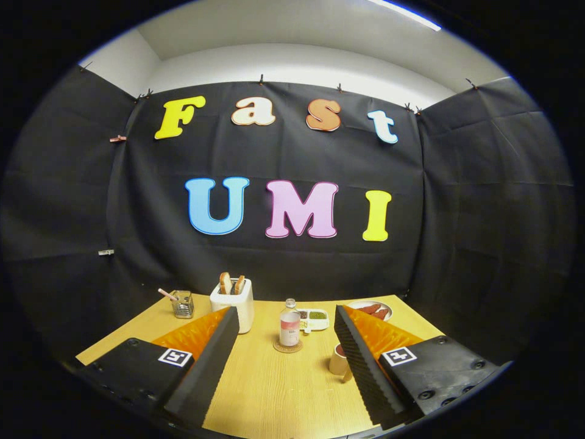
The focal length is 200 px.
sensor-to-round coaster at x=286, y=349 distance (cm)	46.0
sensor-to-spot at x=459, y=218 distance (cm)	82.7
sensor-to-divided white dish at x=314, y=318 distance (cm)	65.5
sensor-to-spot at x=420, y=284 distance (cm)	99.0
sensor-to-spot at x=250, y=85 distance (cm)	95.6
